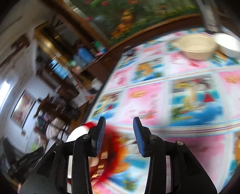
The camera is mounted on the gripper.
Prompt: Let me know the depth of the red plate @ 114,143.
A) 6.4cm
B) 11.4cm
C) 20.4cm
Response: C)

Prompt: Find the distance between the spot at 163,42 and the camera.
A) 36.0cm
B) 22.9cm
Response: A)

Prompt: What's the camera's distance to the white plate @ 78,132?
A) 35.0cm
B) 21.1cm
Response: B)

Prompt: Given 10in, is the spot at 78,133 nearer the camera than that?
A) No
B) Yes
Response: B)

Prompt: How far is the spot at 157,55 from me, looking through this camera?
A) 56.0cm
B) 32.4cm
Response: B)

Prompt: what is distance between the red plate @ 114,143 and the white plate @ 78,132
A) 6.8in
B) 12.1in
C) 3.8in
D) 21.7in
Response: C)

